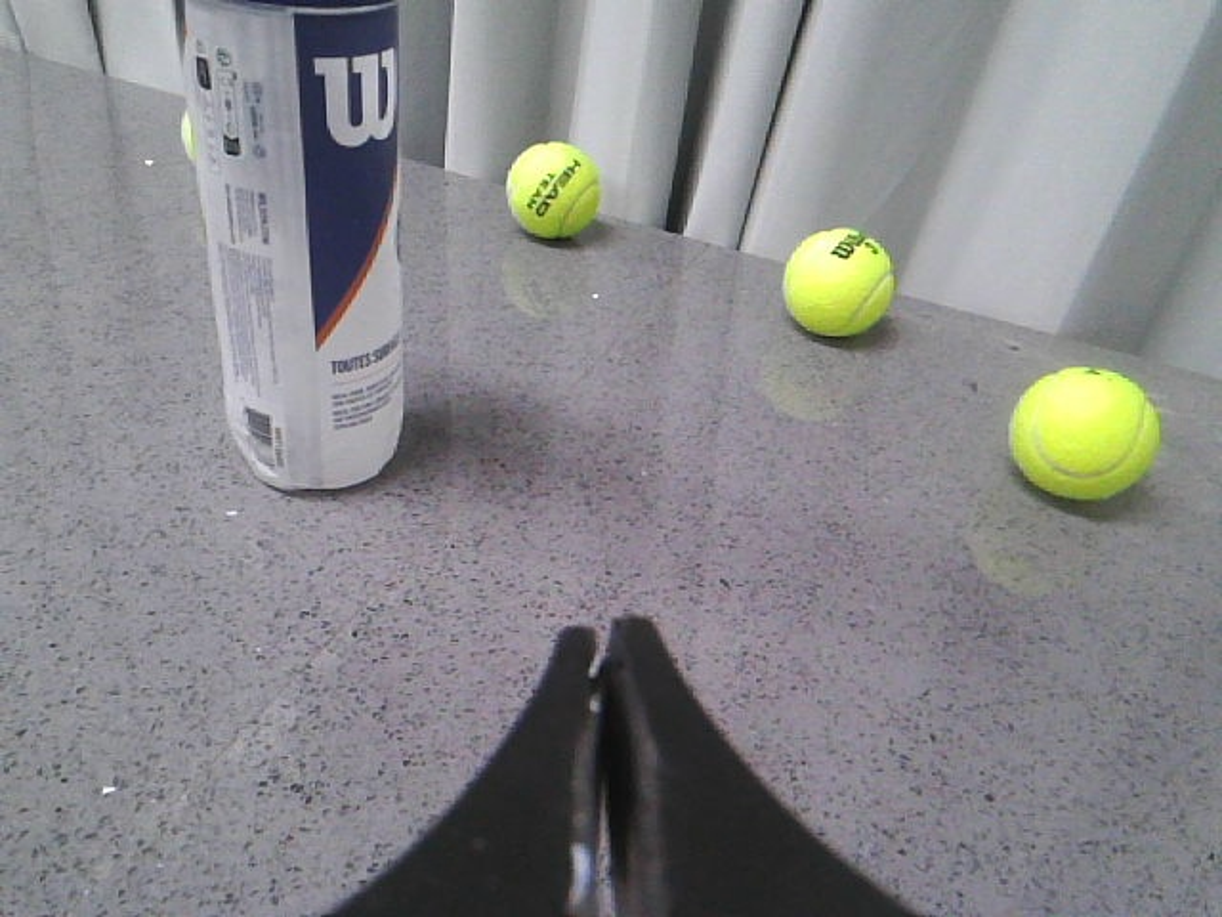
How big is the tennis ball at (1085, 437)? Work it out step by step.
True size ≈ 6.4 cm
Opposite edges: (1085, 367), (1085, 499)
Size in the image = 499 - 367 = 132 px
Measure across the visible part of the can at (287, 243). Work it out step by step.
True size ≈ 6.7 cm
Opposite edges: (209, 245), (396, 242)
Size in the image = sqrt((396 - 209)^2 + (245 - 242)^2) = 187 px
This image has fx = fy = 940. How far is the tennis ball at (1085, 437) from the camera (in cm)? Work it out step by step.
Distance = focal length * true size / size in the image = 940 * 6.4 / 132 = 45.6 cm
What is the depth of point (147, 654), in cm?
33.3
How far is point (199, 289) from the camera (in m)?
0.551
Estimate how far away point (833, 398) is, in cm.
53.7
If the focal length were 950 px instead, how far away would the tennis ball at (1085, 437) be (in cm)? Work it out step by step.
Distance = focal length * true size / size in the image = 950 * 6.4 / 132 = 46.1 cm
